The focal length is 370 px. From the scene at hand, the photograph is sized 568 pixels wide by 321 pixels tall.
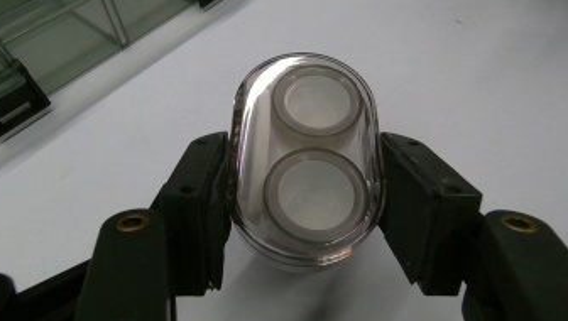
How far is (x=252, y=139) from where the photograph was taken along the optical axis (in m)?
0.090

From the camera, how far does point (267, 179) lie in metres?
0.085

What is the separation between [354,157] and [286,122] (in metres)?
0.019

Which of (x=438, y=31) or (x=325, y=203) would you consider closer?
(x=325, y=203)

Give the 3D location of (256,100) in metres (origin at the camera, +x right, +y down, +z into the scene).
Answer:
(-0.007, -0.015, 0.094)

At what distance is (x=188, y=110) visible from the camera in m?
0.160

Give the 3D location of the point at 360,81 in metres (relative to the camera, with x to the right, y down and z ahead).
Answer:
(0.021, -0.022, 0.101)

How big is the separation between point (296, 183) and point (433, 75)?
0.393ft

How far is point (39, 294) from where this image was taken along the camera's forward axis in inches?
2.50

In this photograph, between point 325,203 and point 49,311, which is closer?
point 49,311

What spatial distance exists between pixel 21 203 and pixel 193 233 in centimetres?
10.1

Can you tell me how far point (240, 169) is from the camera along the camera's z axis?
8.8 centimetres

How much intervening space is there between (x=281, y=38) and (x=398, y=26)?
0.204 ft

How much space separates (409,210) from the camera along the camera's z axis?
0.083m

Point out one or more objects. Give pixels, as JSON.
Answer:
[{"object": "clear oval case", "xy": [305, 157]}]

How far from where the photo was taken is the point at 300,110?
3.72 inches

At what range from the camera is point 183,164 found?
0.086 metres

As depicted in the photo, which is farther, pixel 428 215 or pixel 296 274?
pixel 296 274
